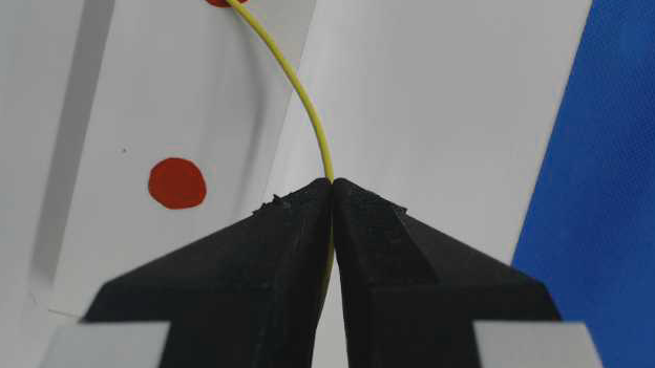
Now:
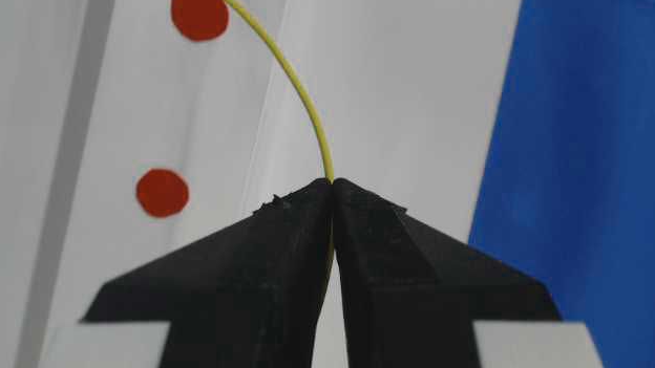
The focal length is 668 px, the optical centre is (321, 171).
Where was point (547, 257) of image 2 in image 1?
[647, 95]
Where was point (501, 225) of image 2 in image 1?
[599, 55]
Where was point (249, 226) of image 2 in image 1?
on the gripper
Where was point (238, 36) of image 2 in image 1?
out of view
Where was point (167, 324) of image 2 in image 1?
on the gripper
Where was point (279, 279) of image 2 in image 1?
on the gripper
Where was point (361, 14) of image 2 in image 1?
out of view
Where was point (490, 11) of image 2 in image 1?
out of view
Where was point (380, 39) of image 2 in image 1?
out of view
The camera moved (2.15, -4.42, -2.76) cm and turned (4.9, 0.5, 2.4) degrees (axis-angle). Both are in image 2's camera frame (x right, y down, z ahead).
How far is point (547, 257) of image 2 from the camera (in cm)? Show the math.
In image 1: (647, 95)
Lens distortion: small
With the camera's turn undone = (647, 95) rotated by (-4.9, -0.5, -2.4) degrees = (635, 139)
Shift in y = 139 − 257 = -118 px
Pixels from centre = 139 − 171 = -32 px
Depth = (focal length × move down − pixels from centre × move ahead) ÷ shift = (668 × (-4.42) − (-32) × (-2.76)) ÷ (-118) = (-2952.56 − 88.32) ÷ (-118) = -3040.88 ÷ (-118) = 25.8 cm
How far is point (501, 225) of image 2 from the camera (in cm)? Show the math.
In image 1: (599, 55)
Lens distortion: small
With the camera's turn undone = (599, 55) rotated by (-4.9, -0.5, -2.4) degrees = (585, 102)
Shift in y = 102 − 225 = -123 px
Pixels from centre = 102 − 171 = -69 px
Depth = (focal length × move down − pixels from centre × move ahead) ÷ shift = (668 × (-4.42) − (-69) × (-2.76)) ÷ (-123) = (-2952.56 − 190.44) ÷ (-123) = -3143 ÷ (-123) = 25.6 cm
